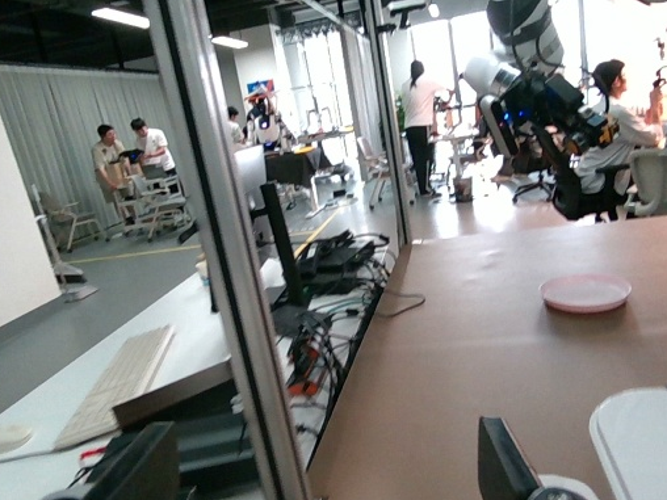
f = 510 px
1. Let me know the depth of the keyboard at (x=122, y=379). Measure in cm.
109 centimetres.
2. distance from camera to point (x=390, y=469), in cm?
68 centimetres.
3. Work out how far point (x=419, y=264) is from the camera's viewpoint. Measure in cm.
148 centimetres.
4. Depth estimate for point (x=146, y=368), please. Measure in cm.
112 centimetres.
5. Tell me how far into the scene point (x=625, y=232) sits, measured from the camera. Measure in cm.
142 centimetres.
